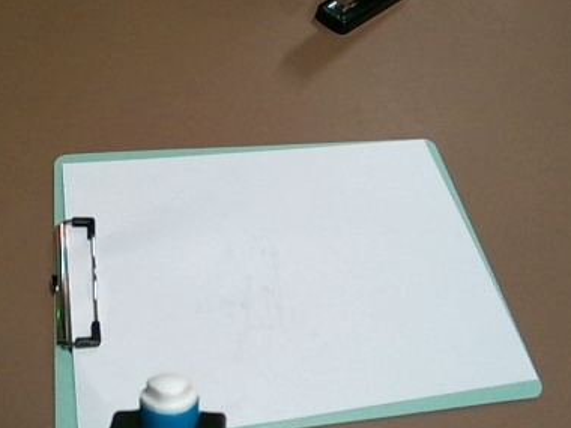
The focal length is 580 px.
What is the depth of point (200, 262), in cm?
40.3
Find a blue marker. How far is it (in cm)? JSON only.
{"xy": [169, 398], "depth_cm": 14.8}
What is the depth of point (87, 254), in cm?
39.4
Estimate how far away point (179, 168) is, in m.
0.446
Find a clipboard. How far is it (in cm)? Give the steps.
Pixel: (275, 274)
Edges: (56, 307), (484, 255)
Apparent size = √((484 - 56)² + (307 - 255)²) = 431 px
Physical size ≈ 30.9 cm
Distance from the camera = focal length × physical size / apparent size = 580 × 30.9 / 431 = 41.6 cm
